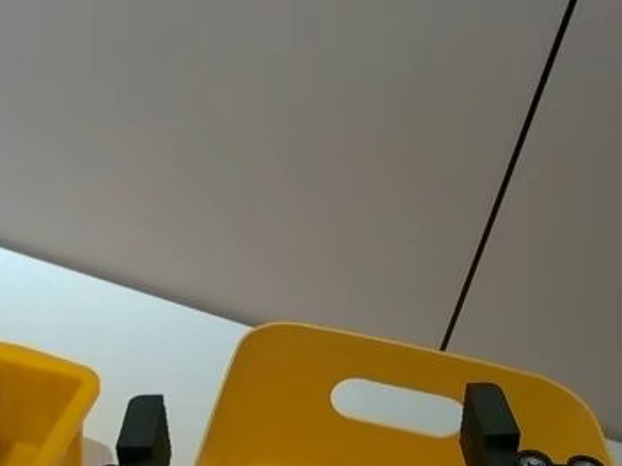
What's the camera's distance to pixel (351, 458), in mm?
about 424 millimeters
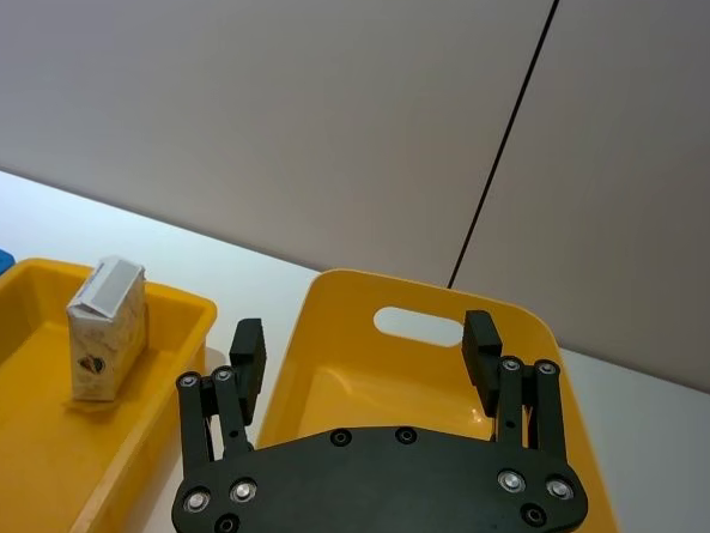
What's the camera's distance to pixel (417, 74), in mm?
about 410 millimeters
